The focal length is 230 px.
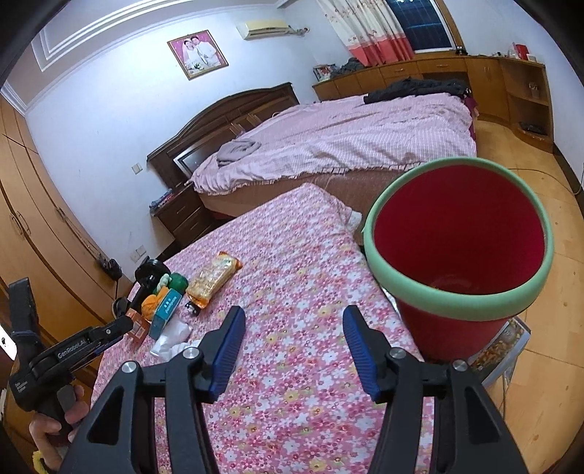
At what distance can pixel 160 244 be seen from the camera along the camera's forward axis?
197.4cm

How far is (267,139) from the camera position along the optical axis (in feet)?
5.448

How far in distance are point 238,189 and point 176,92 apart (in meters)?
1.633

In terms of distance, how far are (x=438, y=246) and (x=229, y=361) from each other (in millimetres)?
369

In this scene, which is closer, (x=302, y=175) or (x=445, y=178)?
(x=445, y=178)

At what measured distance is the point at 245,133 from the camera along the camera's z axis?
206.5cm

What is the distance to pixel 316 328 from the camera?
0.669ft

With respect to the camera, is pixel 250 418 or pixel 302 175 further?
pixel 302 175

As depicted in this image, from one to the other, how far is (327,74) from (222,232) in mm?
3472

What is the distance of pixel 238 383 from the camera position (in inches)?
7.55

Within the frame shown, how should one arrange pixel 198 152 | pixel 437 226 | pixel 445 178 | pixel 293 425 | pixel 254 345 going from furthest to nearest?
pixel 198 152
pixel 437 226
pixel 445 178
pixel 254 345
pixel 293 425

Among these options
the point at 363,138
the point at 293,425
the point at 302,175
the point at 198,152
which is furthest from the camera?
the point at 198,152

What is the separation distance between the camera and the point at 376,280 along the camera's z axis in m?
0.215

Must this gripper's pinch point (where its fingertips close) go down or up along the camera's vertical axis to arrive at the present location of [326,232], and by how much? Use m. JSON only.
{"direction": "up", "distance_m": 0.065}

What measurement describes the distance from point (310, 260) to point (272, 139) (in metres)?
1.637

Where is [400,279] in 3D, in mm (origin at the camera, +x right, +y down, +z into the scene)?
(92, 22, 175)

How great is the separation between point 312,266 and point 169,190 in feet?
6.933

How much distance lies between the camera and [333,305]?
21.3 cm

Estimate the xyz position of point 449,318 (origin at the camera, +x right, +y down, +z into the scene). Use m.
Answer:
(0.125, 0.052, 0.141)

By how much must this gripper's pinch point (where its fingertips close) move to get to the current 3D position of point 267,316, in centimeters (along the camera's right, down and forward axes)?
(-2.9, 3.4, 11.4)

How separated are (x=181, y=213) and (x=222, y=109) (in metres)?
1.272

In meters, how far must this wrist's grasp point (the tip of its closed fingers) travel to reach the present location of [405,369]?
0.075

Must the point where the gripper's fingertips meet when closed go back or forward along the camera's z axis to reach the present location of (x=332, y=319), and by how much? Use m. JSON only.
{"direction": "forward", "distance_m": 0.073}

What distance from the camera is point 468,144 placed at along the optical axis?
434mm

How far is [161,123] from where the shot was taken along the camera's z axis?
1.679 m

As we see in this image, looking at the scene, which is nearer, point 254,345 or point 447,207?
point 254,345

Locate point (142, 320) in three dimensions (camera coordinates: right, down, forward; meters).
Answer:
(-0.265, 0.118, 0.318)
